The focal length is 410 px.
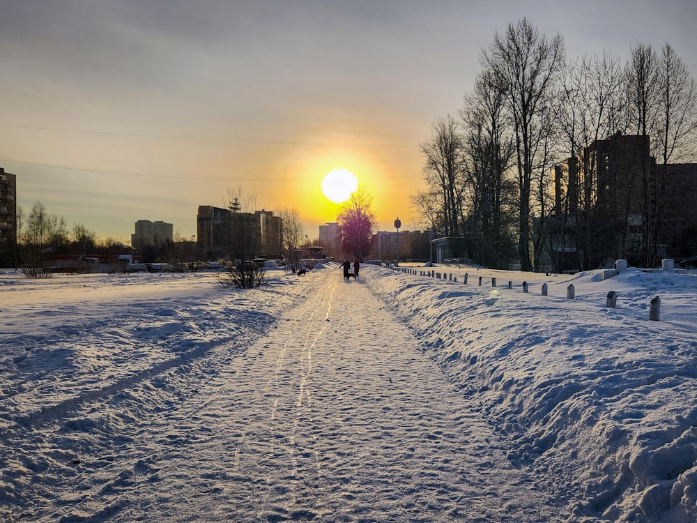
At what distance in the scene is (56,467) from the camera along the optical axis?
12.3 ft

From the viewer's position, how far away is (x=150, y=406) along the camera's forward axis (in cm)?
533

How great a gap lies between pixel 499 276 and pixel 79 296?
69.9ft

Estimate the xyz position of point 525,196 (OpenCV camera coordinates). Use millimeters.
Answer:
(14205, -5183, 33094)

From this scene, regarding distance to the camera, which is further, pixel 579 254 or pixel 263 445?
pixel 579 254

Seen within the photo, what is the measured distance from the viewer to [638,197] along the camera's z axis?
29031mm

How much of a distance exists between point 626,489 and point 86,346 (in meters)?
7.64

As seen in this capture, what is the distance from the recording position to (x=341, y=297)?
19.9m

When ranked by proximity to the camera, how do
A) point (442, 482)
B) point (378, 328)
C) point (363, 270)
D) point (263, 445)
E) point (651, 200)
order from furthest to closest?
1. point (363, 270)
2. point (651, 200)
3. point (378, 328)
4. point (263, 445)
5. point (442, 482)

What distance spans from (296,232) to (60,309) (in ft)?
153

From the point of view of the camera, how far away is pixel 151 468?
3650mm

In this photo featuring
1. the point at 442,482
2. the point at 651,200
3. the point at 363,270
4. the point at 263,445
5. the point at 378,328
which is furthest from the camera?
the point at 363,270

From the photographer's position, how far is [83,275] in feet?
141

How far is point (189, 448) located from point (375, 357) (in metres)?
4.38

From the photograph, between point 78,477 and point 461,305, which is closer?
point 78,477

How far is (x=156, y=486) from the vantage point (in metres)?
3.34

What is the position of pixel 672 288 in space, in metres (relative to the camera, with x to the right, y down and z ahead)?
(9.73, 0.81, 12.37)

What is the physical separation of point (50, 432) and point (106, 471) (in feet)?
3.72

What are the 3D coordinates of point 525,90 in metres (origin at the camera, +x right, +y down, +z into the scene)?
(14.04, -13.60, 32.72)

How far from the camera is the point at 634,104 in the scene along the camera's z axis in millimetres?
28406

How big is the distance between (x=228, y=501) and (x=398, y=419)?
2235 mm

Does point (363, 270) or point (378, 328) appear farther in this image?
point (363, 270)

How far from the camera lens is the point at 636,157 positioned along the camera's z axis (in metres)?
28.8
